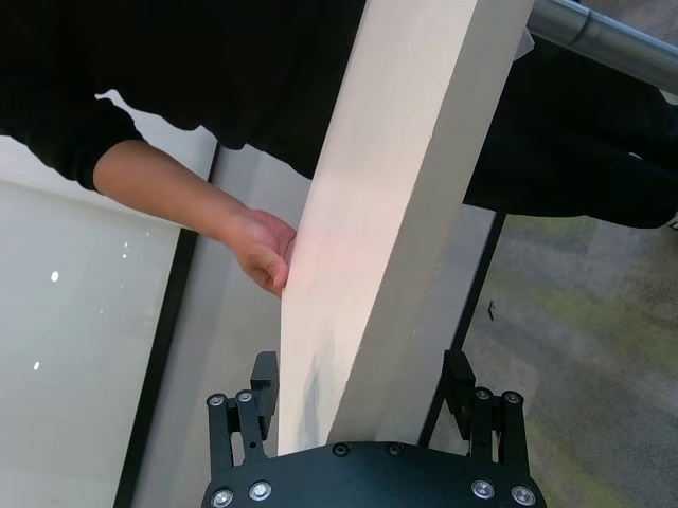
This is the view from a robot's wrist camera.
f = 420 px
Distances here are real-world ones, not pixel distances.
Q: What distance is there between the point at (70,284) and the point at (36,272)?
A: 0.10 m
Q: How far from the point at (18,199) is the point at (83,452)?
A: 0.82 m
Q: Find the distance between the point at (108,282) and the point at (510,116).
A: 1.18 m
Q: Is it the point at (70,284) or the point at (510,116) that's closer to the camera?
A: the point at (510,116)
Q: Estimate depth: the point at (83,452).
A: 1.34 m
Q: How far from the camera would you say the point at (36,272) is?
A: 1.22 m
